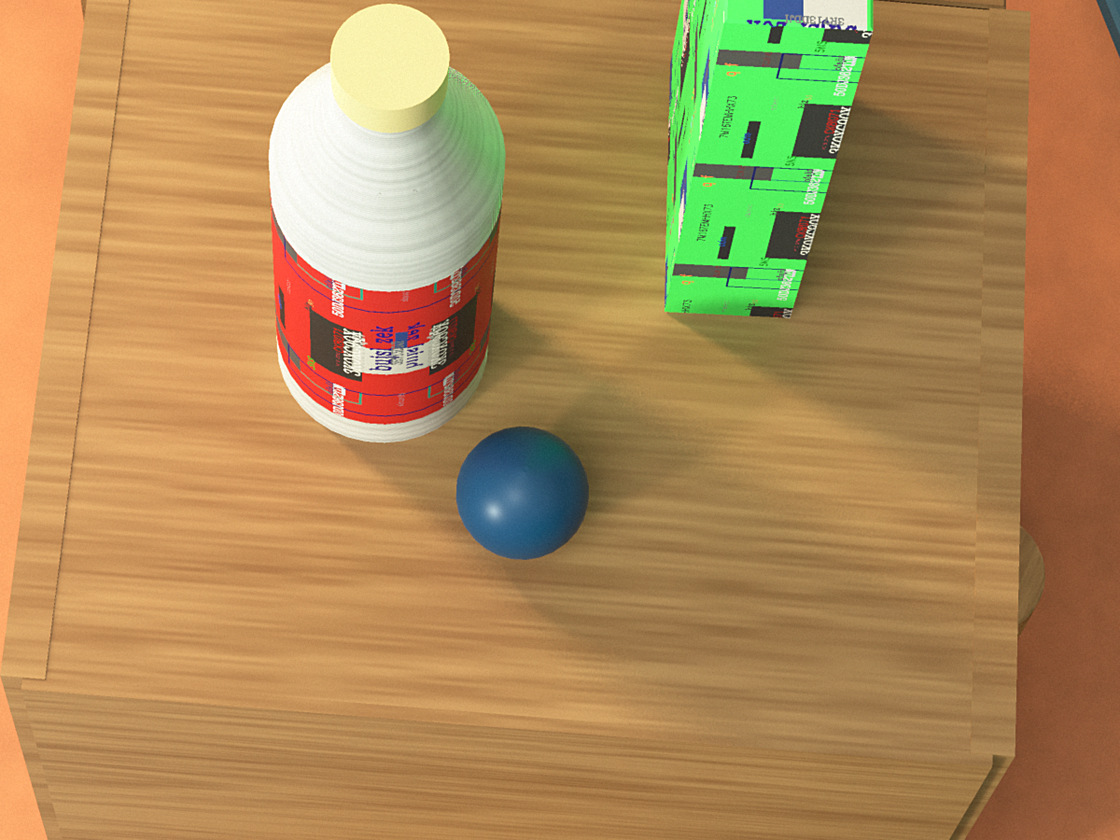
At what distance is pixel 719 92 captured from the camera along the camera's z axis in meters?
0.968

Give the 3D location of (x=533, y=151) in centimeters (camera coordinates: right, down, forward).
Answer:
(-0.8, -8.2, 112.3)

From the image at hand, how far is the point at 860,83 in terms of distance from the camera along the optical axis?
3.733ft

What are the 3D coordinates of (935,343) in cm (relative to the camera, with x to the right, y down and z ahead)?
(11.4, -2.3, 110.7)

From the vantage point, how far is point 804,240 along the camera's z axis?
1.054 metres

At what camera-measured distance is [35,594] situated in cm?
106.2

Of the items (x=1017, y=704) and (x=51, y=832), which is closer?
(x=51, y=832)

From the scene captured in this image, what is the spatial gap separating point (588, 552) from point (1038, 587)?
0.300 metres

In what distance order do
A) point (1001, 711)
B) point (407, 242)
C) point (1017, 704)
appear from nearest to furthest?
point (407, 242) < point (1001, 711) < point (1017, 704)

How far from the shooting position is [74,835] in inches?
47.25

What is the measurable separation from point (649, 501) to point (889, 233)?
116 mm

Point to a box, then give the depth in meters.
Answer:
(754, 145), 0.997 meters

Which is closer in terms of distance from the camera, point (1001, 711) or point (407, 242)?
point (407, 242)

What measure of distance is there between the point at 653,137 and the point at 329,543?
16.6cm

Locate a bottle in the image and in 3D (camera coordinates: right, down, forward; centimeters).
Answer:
(385,231), at (-4.6, -4.9, 95.6)

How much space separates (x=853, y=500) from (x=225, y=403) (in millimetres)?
189

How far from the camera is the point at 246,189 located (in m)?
1.113

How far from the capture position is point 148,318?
109.6cm

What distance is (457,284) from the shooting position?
0.994 meters
